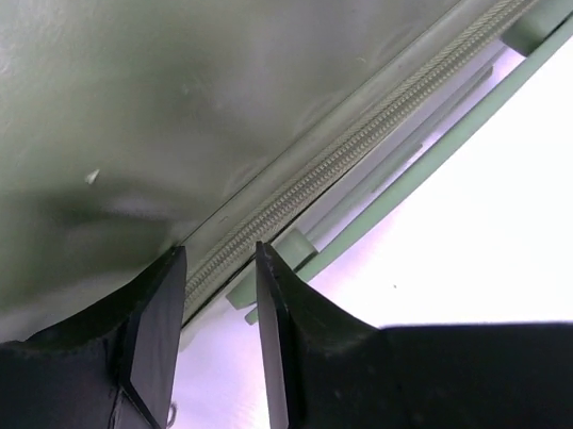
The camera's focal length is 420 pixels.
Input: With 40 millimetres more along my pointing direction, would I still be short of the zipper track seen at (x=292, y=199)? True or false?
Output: False
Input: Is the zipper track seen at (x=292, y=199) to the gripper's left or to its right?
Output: Right
